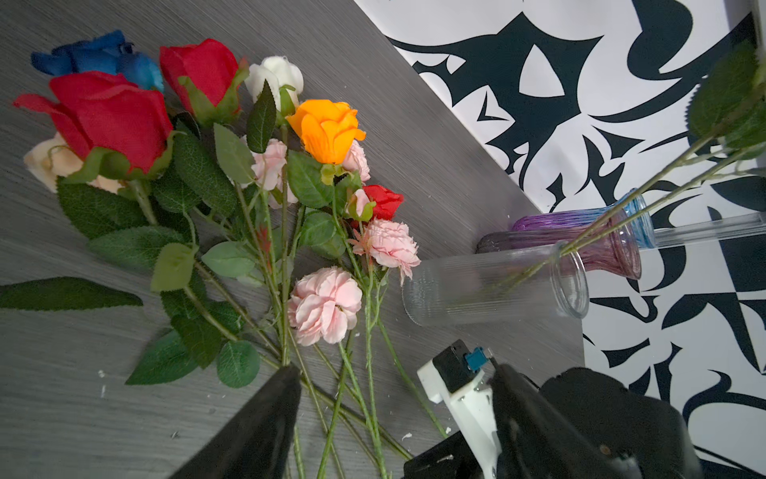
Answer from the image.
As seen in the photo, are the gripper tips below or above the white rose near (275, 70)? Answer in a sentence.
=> The gripper tips appear below the white rose near (275, 70) in the photo.
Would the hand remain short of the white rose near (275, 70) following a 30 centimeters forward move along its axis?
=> No.
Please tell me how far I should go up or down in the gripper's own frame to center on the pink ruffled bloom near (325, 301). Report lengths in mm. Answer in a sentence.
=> The up/down move of the end effector in its own frame that lines it up with the pink ruffled bloom near (325, 301) is 83 millimeters down.
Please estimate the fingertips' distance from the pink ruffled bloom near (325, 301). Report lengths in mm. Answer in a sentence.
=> Measured at the fingertips, my distance to the pink ruffled bloom near (325, 301) is 171 millimeters.
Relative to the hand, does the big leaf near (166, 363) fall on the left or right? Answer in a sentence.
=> From the hand's current position, the big leaf near (166, 363) is to the left.
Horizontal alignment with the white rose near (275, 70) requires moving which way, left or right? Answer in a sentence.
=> Relative to the gripper, the white rose near (275, 70) is on the left.
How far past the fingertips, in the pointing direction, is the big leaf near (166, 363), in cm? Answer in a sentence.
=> The axial distance from the jaws to the big leaf near (166, 363) is 7.6 centimeters.
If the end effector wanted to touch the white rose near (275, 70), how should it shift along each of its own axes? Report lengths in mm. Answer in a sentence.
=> In the gripper's frame, the offset from the fingertips to the white rose near (275, 70) is 108 millimeters left, 100 millimeters up and 229 millimeters forward.
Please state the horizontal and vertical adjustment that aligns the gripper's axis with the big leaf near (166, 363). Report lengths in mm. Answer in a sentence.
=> To line the gripper up with the big leaf near (166, 363) in its own frame, it should move 166 millimeters left and 83 millimeters down.
